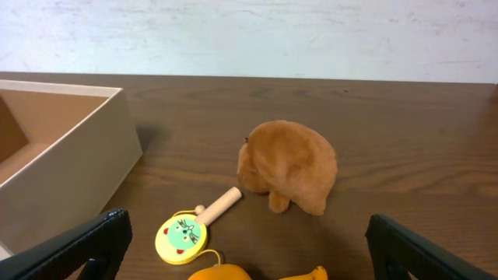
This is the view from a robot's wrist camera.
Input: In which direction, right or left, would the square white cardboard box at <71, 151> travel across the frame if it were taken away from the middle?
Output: left
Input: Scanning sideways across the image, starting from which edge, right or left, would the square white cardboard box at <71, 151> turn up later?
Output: right
